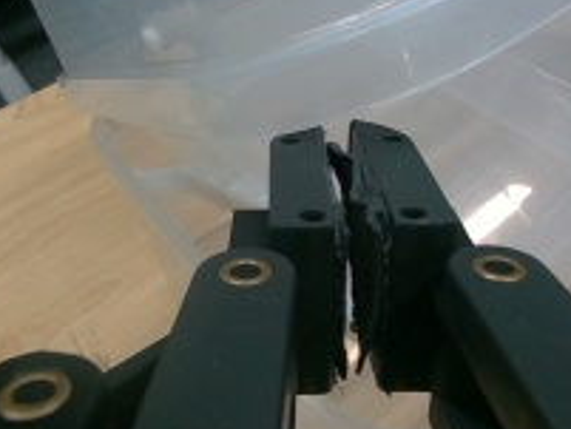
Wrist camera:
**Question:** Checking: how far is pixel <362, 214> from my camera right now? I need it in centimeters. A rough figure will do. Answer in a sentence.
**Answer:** In camera coordinates, pixel <362, 214> has a depth of 10 centimeters.

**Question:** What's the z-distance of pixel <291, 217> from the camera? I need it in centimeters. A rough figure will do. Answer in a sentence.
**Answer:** The photo places pixel <291, 217> at a depth of 9 centimeters.

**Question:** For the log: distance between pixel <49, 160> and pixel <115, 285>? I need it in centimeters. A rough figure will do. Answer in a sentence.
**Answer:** The straight-line distance between pixel <49, 160> and pixel <115, 285> is 11 centimeters.

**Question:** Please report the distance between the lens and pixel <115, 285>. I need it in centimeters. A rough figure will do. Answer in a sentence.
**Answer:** From where the picture was taken, pixel <115, 285> is about 31 centimeters away.

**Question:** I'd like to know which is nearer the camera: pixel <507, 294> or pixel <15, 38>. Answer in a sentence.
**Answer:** Comparing pixel <507, 294> and pixel <15, 38>, the smaller distance from the camera belongs to pixel <507, 294>.

